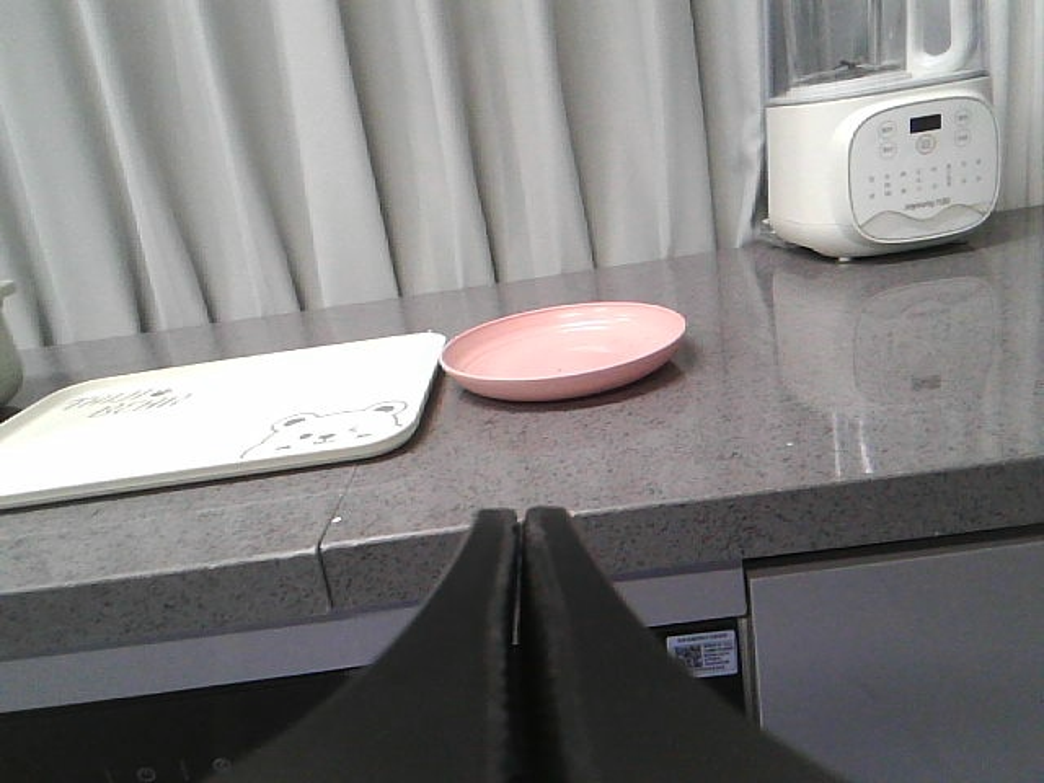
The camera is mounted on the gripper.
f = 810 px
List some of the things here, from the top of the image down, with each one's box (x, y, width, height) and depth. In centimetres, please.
- white blender: [765, 0, 235, 259], 78.7 cm
- pink plastic plate: [440, 302, 245, 99], 69.2 cm
- white cutting board: [0, 333, 445, 176], 65.0 cm

